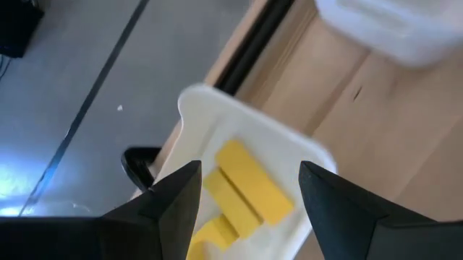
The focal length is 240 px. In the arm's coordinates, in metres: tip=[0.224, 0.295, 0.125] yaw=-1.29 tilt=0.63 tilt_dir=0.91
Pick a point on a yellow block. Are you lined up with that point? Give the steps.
Yellow block: pixel (243, 170)
Going straight down, the gripper lands at: (297, 170)
Gap right in the image ≈ -0.052 m
Gap up in the image ≈ 0.000 m
Image right, in the arm's axes = (cos(yaw), sin(yaw)) = (cos(-1.29), sin(-1.29)) = (0.277, -0.961)
Image up, in the arm's axes = (-sin(yaw), cos(yaw)) = (0.961, 0.277)
Move = gap right × image right + gap up × image up = -0.052 × (0.277, -0.961) + 0.000 × (0.961, 0.277) = (-0.014, 0.050) m
New position = tip + move = (0.224, 0.295) + (-0.014, 0.050) = (0.210, 0.345) m
Length of the move = √((-0.014)² + 0.050²) = 0.052 m
Lined up (within 0.02 m)? 0.052 ≥ 0.02, so no
